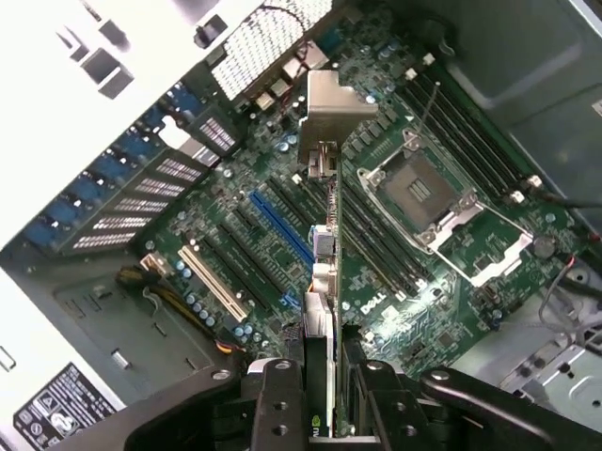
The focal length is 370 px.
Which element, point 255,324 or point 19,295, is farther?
point 255,324

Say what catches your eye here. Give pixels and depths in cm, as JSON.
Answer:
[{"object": "CPU socket", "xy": [419, 188], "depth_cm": 33.9}, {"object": "gpu", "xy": [322, 310], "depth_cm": 14.7}, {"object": "motherboard", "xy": [451, 254], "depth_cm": 34.0}]

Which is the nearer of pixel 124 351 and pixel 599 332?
pixel 124 351

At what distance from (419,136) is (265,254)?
0.178 meters

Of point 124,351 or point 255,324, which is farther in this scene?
point 255,324

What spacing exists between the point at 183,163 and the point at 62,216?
0.301ft

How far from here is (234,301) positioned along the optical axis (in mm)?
334

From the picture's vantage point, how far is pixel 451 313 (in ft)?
1.119

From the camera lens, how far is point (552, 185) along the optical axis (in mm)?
331

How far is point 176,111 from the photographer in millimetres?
234

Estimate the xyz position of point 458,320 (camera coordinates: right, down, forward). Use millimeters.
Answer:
(147, 84, 341)

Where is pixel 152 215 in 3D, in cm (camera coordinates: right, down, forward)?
(-13.1, -1.3, 32.9)

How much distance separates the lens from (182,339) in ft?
1.013

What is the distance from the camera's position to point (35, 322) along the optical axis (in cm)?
20.6

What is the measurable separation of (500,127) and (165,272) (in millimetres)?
328

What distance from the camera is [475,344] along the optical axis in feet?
1.124

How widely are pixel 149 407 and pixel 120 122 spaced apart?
0.522 feet

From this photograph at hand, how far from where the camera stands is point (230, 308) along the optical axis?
33.4 cm
